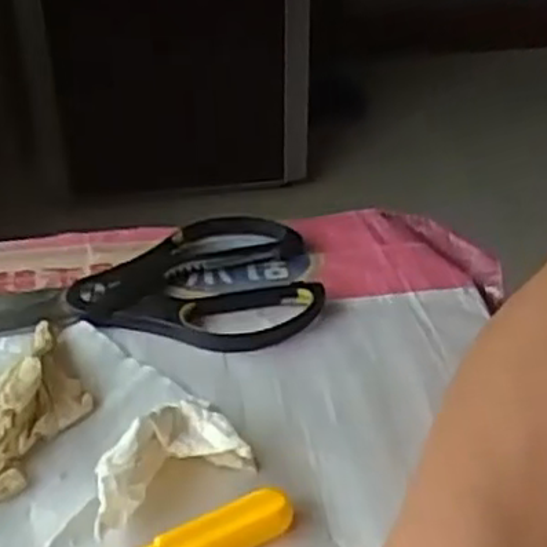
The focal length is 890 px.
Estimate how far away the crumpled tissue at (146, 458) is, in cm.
37.1
